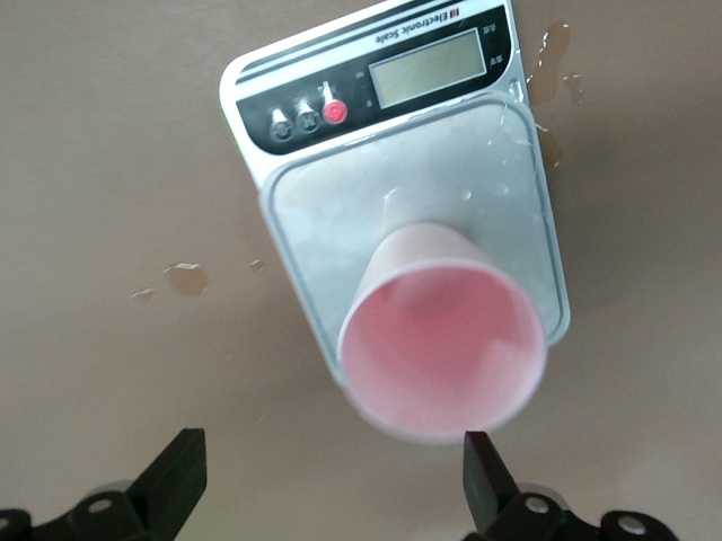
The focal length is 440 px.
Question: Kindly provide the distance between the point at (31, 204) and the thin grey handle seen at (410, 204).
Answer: I don't see any thin grey handle in this image.

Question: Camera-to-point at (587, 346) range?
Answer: 29.7cm

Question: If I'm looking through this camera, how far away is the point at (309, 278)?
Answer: 24.5cm

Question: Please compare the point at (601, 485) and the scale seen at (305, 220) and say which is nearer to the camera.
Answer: the scale seen at (305, 220)

